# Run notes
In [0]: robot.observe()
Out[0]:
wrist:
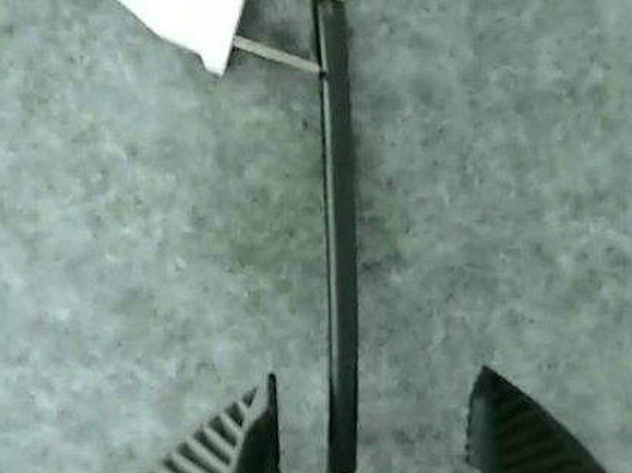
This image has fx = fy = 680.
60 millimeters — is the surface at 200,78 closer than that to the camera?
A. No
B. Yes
A.
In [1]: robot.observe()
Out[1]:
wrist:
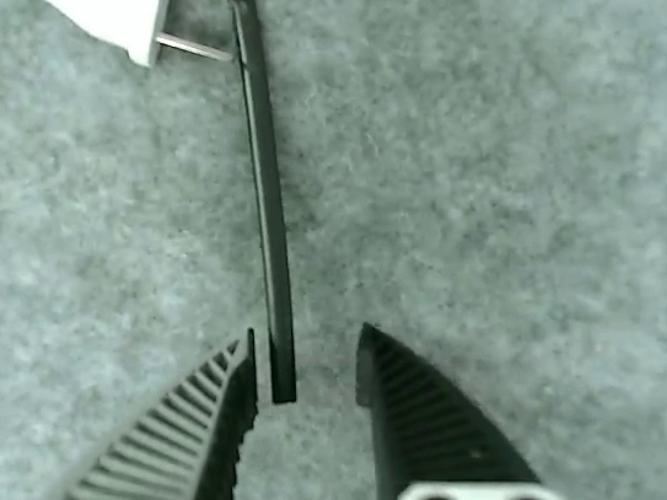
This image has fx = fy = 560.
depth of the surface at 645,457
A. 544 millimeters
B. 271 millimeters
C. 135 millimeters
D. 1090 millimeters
C.
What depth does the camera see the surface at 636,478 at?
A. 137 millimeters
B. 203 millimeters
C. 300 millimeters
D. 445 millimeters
A.
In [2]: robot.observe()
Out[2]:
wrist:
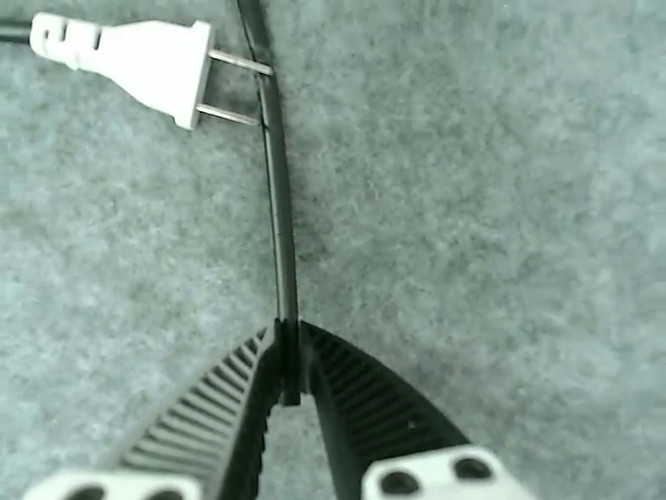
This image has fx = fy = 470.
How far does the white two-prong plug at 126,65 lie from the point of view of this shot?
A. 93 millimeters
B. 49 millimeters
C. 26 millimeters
A.
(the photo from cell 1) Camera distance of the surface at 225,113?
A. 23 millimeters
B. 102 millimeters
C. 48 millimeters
B.
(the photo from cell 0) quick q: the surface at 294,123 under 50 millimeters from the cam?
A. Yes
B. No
B.
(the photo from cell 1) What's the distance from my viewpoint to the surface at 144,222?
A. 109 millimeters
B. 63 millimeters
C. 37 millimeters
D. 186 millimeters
A.
